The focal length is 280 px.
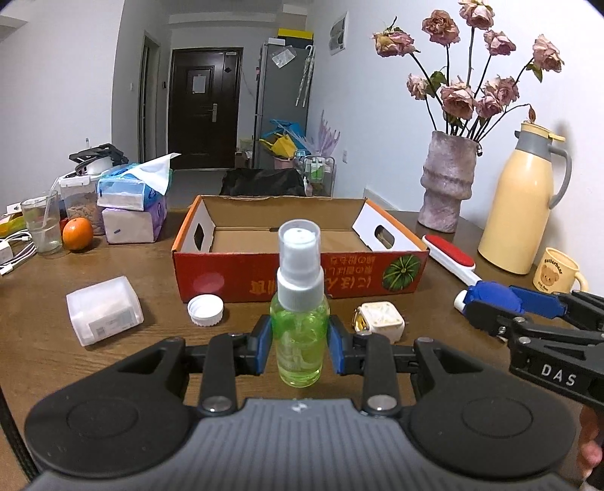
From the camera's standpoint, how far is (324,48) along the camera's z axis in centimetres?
219.4

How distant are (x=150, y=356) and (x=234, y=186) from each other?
1543 millimetres

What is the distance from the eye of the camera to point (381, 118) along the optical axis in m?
1.415

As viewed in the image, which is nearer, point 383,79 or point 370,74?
point 383,79

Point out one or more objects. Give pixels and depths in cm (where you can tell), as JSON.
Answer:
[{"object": "white cap", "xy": [205, 309], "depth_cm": 30.0}, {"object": "green spray bottle", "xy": [299, 332], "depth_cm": 12.9}, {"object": "open red cardboard box", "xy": [245, 272], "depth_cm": 32.1}, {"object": "white charger cube", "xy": [379, 319], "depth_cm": 28.6}, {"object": "clear plastic box", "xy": [104, 309]}]

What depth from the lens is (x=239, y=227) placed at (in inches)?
20.88

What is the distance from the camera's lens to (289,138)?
256.7 centimetres

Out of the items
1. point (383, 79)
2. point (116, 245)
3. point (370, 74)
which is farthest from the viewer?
point (370, 74)

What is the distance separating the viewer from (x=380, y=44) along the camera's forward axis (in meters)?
0.369

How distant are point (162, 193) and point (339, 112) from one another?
75.04 inches

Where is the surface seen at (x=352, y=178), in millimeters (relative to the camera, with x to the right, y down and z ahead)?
(346, -499, 1847)

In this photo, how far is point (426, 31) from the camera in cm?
36.7

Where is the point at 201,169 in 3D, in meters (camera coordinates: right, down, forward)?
(-1.679, -1.405, 4.444)

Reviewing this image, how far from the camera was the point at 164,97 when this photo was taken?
364.7 centimetres

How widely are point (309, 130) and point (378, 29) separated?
1.572 m

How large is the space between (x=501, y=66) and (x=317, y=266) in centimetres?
98.3

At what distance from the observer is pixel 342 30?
1710 millimetres

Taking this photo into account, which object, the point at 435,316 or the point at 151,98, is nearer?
the point at 435,316
